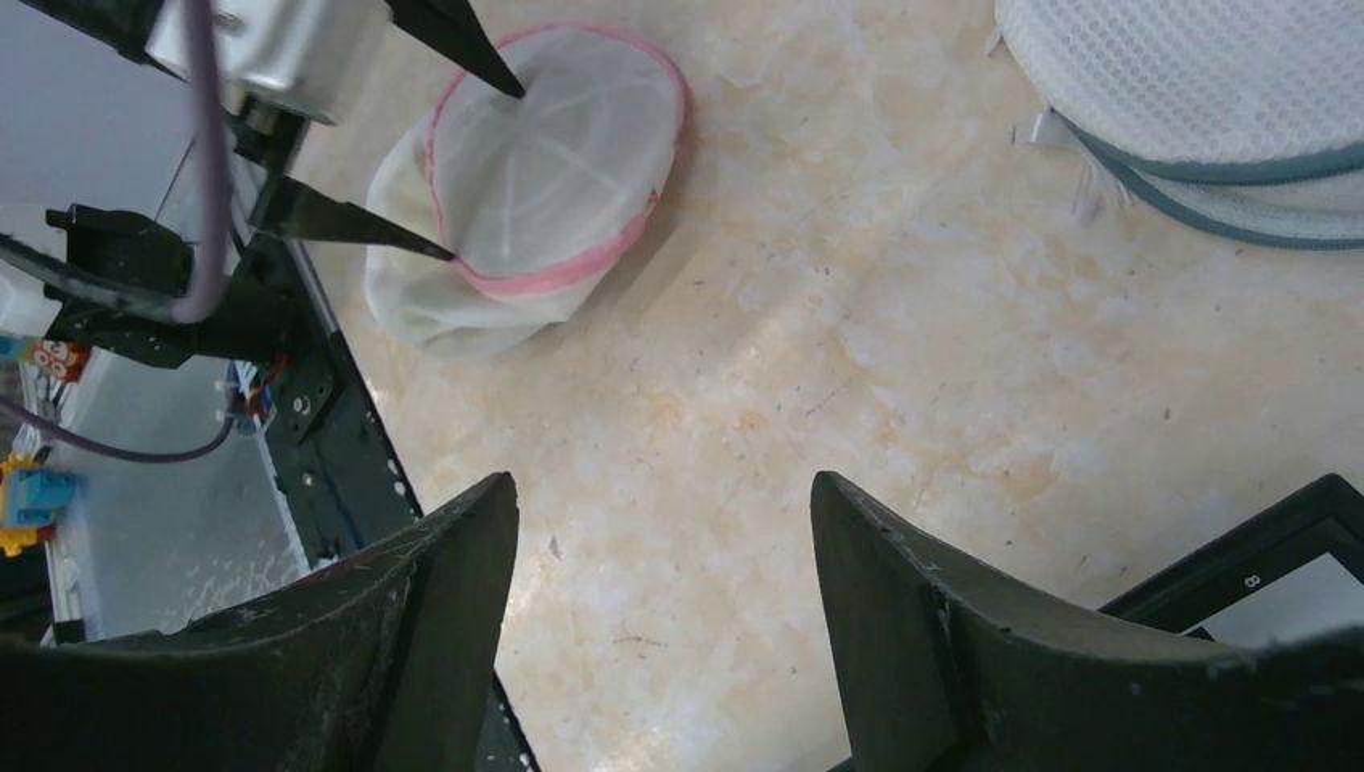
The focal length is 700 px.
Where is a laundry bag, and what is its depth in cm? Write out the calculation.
Location: (523, 180)
Edges: (394, 334), (645, 42)
Size in pixels = √((645 - 394)² + (334 - 42)²) = 385 px
True size ≈ 19.6 cm
Depth = focal length · true size / size in pixels = 700 · 19.6 / 385 = 35.6 cm
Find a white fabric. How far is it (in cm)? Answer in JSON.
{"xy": [1200, 81], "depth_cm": 19.9}
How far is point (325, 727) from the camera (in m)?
0.067
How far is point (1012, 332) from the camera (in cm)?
25.0
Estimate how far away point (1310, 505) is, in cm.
18.4
